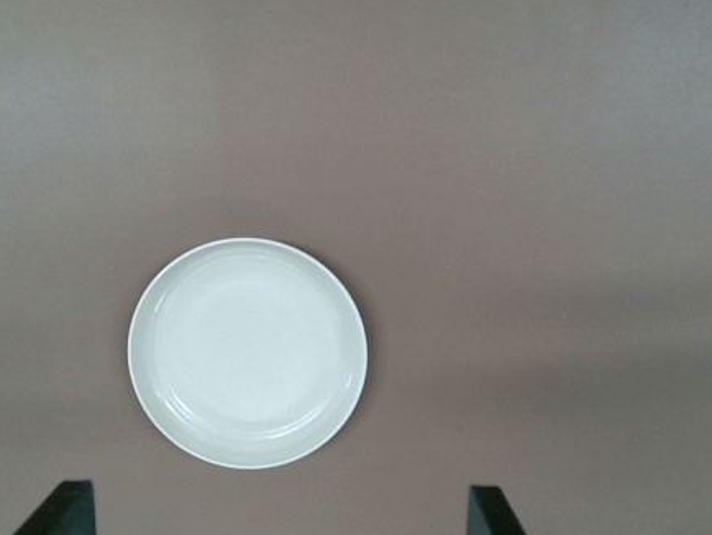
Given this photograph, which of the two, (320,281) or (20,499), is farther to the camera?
(20,499)

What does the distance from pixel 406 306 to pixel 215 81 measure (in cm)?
24.3

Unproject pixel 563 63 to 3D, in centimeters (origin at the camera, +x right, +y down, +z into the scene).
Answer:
(16.6, -16.4, 51.4)

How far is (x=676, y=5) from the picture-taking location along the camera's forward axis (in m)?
0.510

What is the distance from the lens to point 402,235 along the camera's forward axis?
0.532m

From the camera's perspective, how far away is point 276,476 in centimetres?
56.2

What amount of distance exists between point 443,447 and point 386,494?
0.067 metres

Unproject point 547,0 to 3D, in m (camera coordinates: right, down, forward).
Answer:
(0.151, -0.211, 0.507)

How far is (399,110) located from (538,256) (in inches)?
6.61

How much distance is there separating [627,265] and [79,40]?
48.8 cm

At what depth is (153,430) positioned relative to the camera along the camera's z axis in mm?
554

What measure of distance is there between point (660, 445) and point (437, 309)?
23.3 cm

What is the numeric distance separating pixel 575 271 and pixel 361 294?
0.180m

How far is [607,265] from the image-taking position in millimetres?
540

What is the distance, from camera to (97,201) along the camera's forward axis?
522 millimetres

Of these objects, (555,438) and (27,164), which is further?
(555,438)

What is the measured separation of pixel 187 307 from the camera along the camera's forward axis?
1.740ft

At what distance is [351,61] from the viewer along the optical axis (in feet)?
1.673

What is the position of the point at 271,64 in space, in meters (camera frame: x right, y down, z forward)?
(-0.068, -0.163, 0.509)

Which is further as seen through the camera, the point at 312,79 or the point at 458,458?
the point at 458,458

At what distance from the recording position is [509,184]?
1.732 ft
